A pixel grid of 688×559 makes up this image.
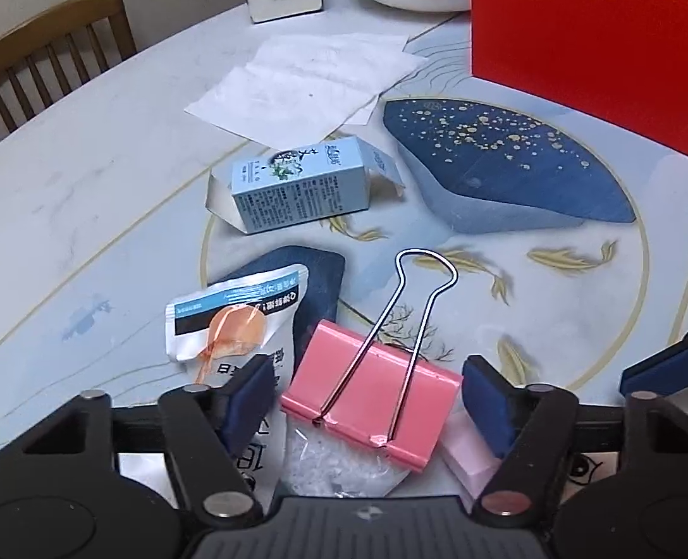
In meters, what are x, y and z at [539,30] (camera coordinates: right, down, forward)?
(0.136, -0.173, 0.279)

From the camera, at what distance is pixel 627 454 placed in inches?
2.69

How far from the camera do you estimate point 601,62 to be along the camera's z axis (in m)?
0.26

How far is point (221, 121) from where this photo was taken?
347 mm

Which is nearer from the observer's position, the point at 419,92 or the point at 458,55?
the point at 419,92

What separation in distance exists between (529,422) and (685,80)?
27.4 cm

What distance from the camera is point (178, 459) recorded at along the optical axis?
7.5 cm

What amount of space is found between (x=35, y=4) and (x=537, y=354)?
3.894ft

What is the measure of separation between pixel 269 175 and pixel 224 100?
16.6cm

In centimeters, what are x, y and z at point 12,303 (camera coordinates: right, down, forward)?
(-21.6, 1.9, 25.5)

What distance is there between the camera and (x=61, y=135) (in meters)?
0.39

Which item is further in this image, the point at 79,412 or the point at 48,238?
the point at 48,238

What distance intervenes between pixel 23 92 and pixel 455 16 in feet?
3.22

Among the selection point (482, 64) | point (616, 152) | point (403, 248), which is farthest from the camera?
point (482, 64)

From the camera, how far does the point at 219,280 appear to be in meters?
0.24

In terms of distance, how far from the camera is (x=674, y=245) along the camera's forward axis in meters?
0.21

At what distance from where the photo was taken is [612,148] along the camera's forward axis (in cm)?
27.0

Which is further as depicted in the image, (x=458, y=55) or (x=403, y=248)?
(x=458, y=55)

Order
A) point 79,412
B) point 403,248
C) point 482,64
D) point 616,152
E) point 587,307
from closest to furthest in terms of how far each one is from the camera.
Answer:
1. point 79,412
2. point 587,307
3. point 403,248
4. point 616,152
5. point 482,64

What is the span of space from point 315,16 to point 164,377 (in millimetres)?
438

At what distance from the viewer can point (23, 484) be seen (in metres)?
0.06

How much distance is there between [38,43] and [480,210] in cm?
106.3

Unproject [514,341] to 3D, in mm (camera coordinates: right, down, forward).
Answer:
(74, 28, 197)
